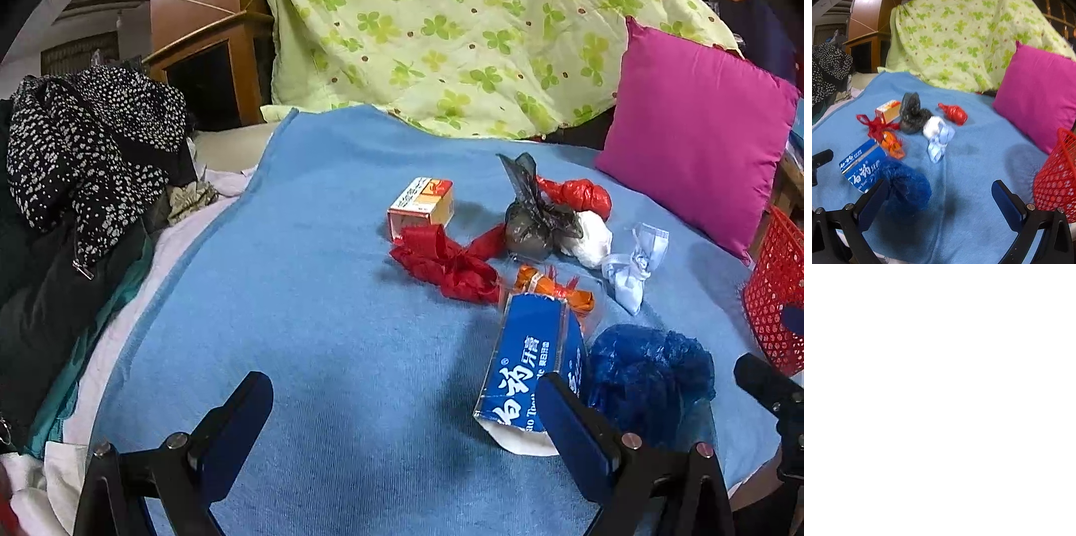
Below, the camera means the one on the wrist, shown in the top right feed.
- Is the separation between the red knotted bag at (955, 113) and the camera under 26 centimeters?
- No.
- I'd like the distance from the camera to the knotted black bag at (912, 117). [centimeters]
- 30.4 centimeters.
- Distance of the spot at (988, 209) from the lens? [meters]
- 0.193 meters.
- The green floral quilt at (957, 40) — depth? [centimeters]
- 81.7 centimeters.
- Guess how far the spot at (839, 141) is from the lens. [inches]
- 10.7 inches.
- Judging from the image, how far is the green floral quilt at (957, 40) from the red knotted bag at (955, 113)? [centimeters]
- 81.2 centimeters.
